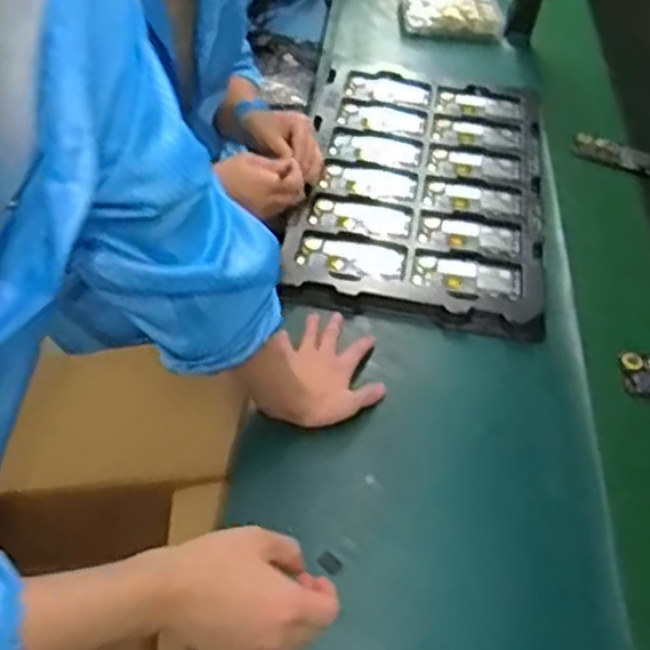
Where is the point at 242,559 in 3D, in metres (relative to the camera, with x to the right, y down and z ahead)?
(-0.051, 0.144, 0.516)

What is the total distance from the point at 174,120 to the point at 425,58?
38.87 inches

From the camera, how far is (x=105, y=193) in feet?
1.835

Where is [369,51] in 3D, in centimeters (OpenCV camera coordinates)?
(7.5, -46.1, 145.3)

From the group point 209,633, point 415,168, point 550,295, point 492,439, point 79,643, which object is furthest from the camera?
point 415,168

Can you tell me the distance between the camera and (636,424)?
3.072 ft

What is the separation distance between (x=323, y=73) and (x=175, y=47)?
382 mm

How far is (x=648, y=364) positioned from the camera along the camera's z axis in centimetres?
96.9

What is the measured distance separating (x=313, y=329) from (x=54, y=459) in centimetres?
38.4

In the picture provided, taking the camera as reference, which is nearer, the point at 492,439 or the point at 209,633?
the point at 209,633

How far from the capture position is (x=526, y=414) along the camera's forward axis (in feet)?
2.916

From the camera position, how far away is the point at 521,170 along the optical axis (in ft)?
3.999

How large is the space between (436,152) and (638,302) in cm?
35.8

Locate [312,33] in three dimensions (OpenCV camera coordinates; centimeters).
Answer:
(-2.8, -63.3, 187.1)

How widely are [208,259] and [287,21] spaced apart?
137.0 centimetres

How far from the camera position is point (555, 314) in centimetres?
99.7

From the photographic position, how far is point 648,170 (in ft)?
4.334

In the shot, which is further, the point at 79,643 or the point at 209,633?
the point at 209,633

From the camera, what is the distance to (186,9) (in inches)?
42.23

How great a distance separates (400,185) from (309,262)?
0.226m

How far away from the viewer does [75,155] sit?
40.7 centimetres

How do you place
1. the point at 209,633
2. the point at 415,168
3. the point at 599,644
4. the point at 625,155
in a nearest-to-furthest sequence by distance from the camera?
1. the point at 209,633
2. the point at 599,644
3. the point at 415,168
4. the point at 625,155

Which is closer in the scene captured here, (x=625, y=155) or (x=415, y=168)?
(x=415, y=168)
